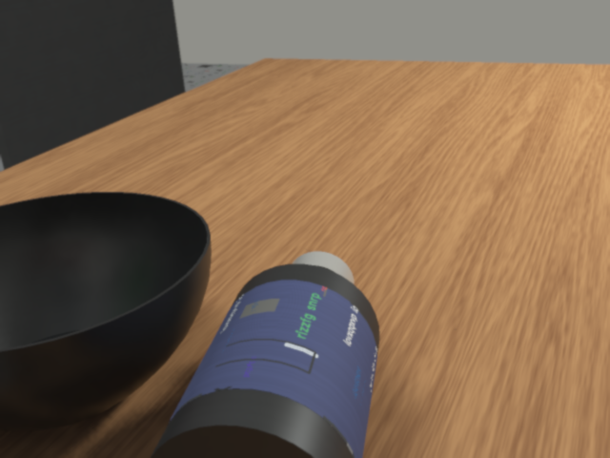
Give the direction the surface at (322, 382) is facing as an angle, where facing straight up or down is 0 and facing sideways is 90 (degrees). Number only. 37
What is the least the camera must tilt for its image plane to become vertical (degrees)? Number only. 24
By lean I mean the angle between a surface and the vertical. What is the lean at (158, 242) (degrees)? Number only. 21
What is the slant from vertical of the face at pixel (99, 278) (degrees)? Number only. 38
